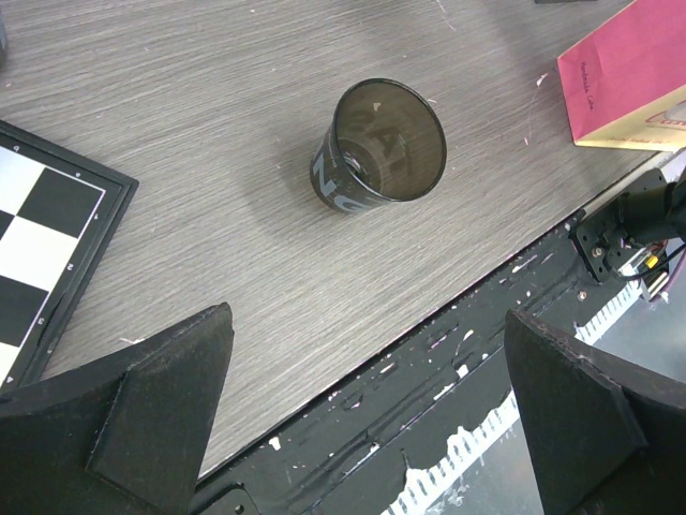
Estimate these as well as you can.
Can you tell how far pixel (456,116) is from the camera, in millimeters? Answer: 464 mm
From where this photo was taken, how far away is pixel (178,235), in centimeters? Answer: 34.3 cm
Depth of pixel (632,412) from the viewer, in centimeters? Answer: 7.3 cm
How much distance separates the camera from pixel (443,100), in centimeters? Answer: 46.1 cm
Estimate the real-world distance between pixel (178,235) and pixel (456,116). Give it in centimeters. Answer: 29.2 cm
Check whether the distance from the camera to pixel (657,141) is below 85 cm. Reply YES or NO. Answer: YES
